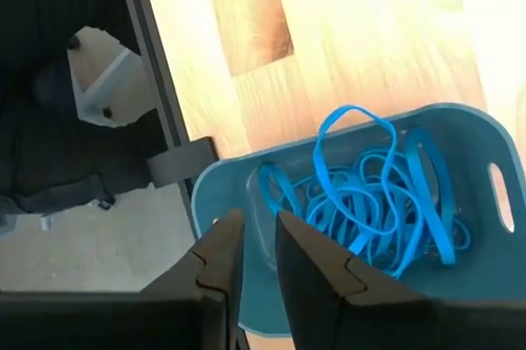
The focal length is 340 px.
left/right + up/down from the gripper axis to the teal basket at (485,141)
Answer in a sentence.
To center the teal basket at (485,141) on the tool axis, the gripper moves 0.104 m to the right and 0.011 m up.

Give me the depth of the teal basket at (485,141). Answer in a sentence.
From the lens, the teal basket at (485,141) is about 0.151 m away.

